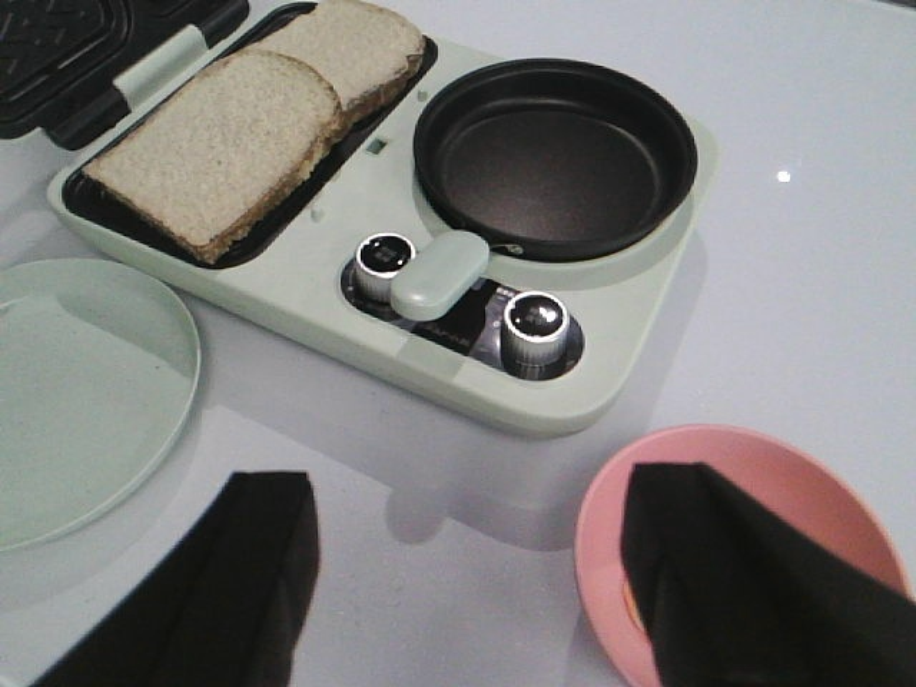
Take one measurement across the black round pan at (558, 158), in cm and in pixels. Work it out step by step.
True size ≈ 16.0 cm
Opposite edges: (415, 160), (696, 160)
Apparent size = 696 − 415 = 281 px
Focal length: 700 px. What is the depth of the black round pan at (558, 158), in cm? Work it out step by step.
Depth = focal length × true size ÷ apparent size = 700 × 16.0 ÷ 281 = 39.9 cm
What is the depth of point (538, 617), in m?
0.332
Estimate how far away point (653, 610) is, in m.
0.095
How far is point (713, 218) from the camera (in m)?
0.491
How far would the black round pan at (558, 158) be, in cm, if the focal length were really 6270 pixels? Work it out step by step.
Depth = focal length × true size ÷ apparent size = 6270 × 16.0 ÷ 281 = 357.0 cm
